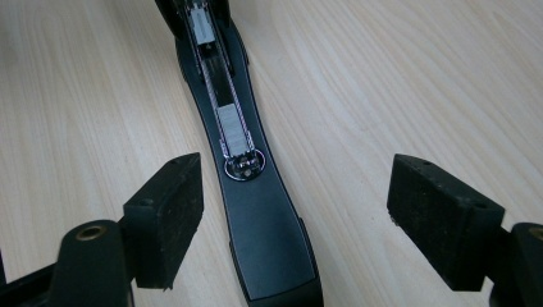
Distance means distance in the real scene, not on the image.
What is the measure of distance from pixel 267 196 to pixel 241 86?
8.3 centimetres

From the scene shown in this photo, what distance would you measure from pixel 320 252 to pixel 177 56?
0.18 metres

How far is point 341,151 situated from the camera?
20.7cm

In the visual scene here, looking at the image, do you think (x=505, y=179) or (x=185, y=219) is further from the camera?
(x=505, y=179)

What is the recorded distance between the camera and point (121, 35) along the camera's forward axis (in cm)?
24.1

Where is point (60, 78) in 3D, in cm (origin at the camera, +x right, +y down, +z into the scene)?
(-17.5, -6.2, 23.0)

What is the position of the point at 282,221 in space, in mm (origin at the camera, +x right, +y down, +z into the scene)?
(7, 44, 177)

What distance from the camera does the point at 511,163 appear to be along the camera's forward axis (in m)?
0.20

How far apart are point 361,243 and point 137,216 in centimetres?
15.9

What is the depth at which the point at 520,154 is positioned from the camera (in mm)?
203

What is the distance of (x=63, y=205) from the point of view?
0.20 metres

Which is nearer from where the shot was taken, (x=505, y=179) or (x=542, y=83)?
(x=505, y=179)

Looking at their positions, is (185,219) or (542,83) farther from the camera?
(542,83)

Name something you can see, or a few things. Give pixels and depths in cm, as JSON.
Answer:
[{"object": "exposed staple channel", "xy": [220, 96], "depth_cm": 18.1}]

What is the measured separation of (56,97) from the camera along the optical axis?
225mm

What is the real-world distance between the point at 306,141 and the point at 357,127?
4.1cm

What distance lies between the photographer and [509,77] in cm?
22.2

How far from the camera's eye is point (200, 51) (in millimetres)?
189
